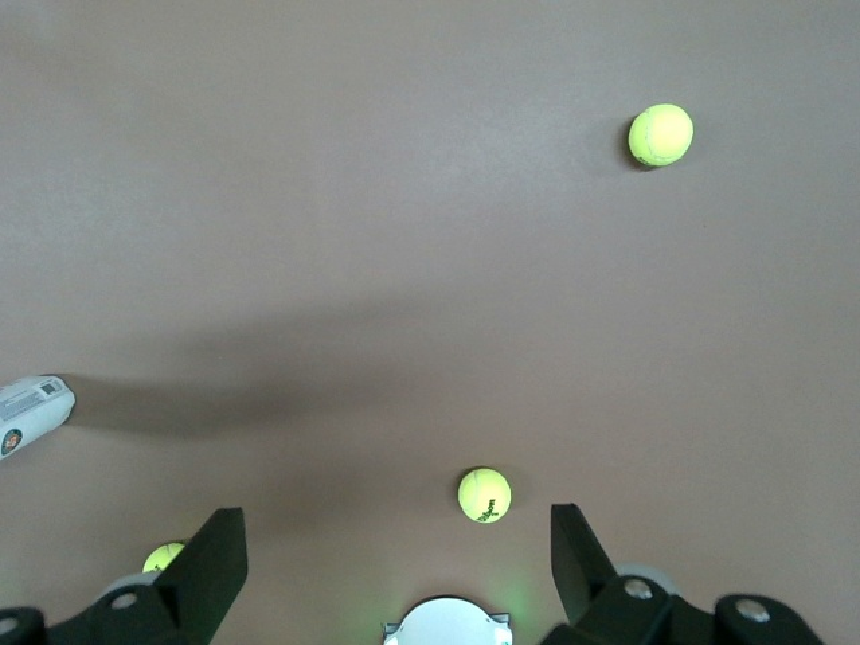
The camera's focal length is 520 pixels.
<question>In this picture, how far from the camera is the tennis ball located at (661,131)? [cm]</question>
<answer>55.9</answer>
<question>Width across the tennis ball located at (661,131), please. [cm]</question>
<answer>6.5</answer>
